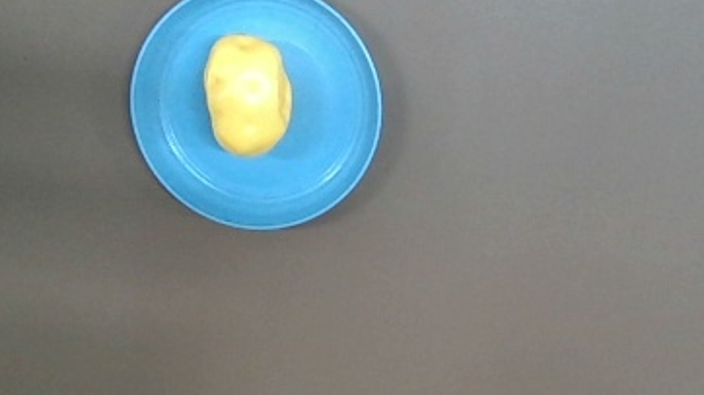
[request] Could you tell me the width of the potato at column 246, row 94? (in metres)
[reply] The potato at column 246, row 94: about 0.063 metres.
